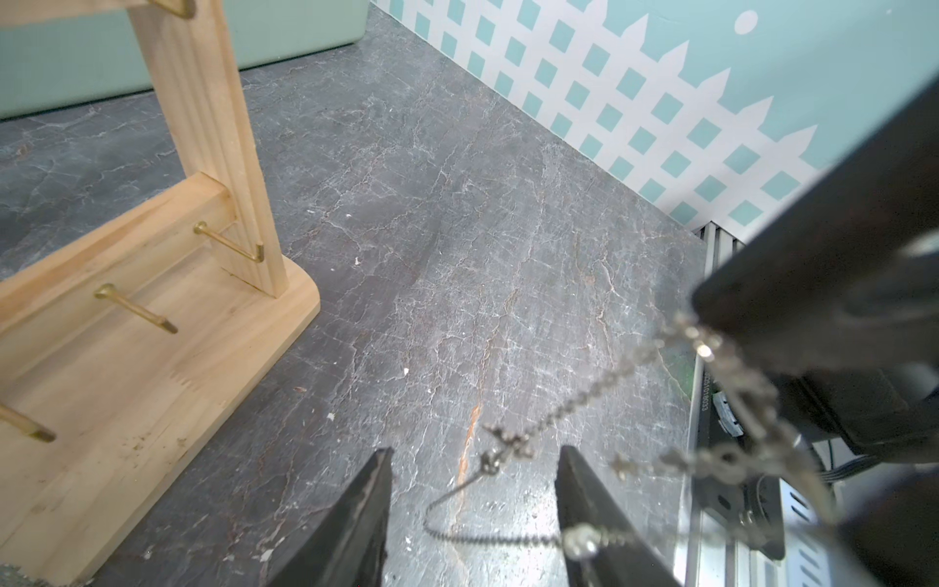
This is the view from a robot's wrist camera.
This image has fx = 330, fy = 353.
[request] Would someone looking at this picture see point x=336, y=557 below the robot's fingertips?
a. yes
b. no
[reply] a
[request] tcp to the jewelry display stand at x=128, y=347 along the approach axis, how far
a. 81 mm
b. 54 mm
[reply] a
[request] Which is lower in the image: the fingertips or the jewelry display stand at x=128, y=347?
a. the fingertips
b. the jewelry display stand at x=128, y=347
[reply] a
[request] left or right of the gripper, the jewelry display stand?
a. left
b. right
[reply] a
